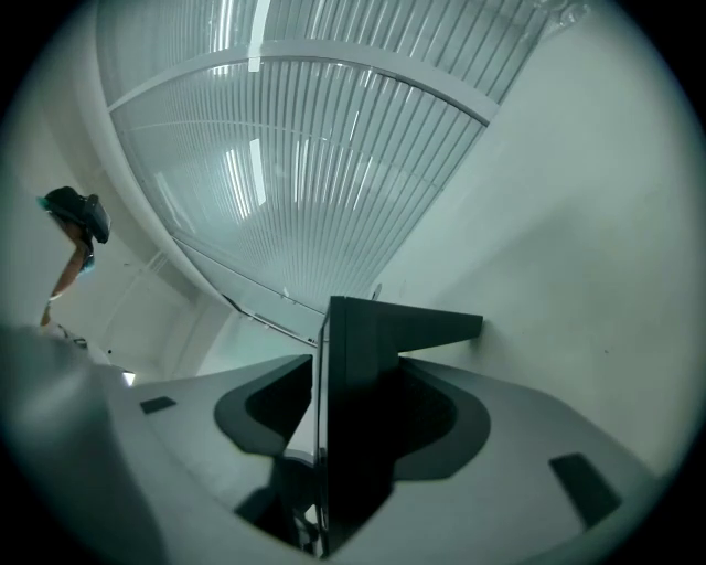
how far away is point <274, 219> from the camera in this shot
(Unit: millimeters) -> Its depth is about 501 mm.
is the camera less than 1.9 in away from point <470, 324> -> No.
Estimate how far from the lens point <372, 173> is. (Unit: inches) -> It's about 12.8 in away.
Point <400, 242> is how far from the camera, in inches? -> Approximately 17.3 in.
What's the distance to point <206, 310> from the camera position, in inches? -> I'd say 72.8 in.
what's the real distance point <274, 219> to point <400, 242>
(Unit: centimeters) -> Straight line: 40.5 cm.
